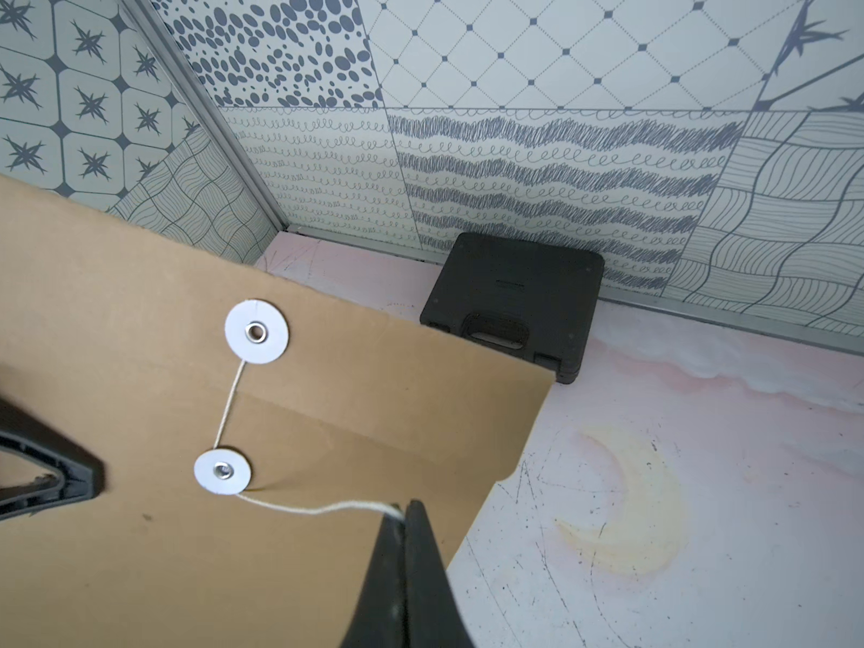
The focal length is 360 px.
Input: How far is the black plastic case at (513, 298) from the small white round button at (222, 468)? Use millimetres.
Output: 458 mm
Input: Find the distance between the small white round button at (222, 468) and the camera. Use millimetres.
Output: 156 mm
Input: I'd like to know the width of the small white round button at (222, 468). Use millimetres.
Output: 24 mm
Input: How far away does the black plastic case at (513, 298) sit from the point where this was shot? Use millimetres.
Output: 533 mm
